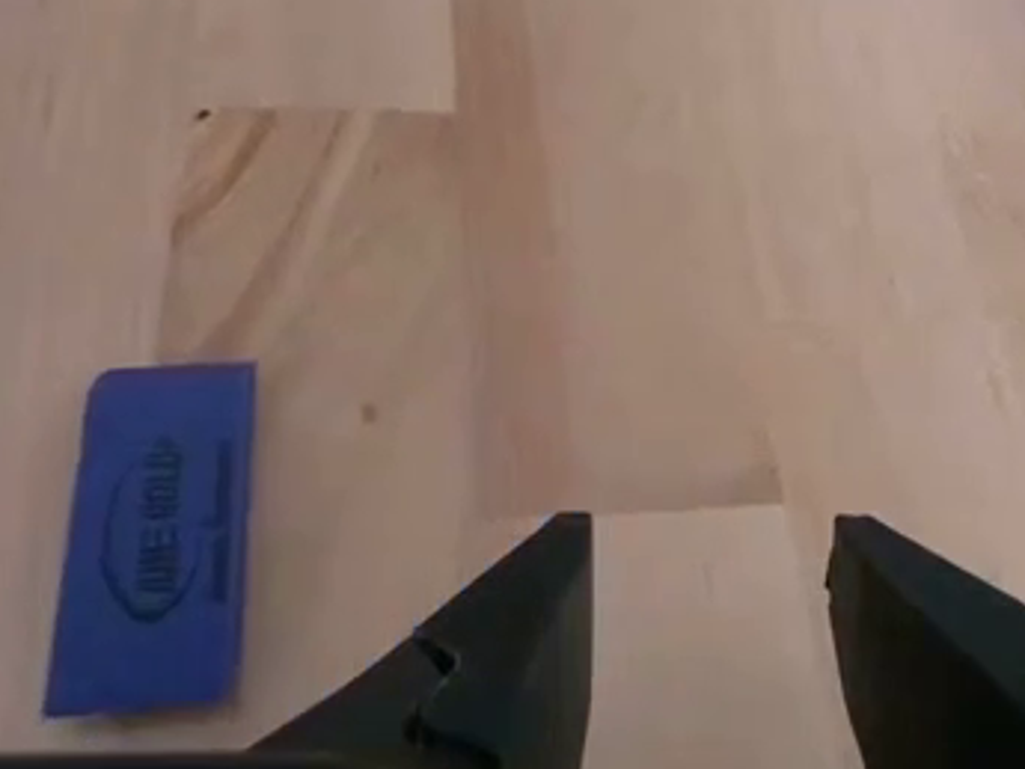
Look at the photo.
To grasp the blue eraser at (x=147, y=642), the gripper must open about 0.8 inches.
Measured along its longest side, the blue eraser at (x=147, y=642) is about 1.8 inches.
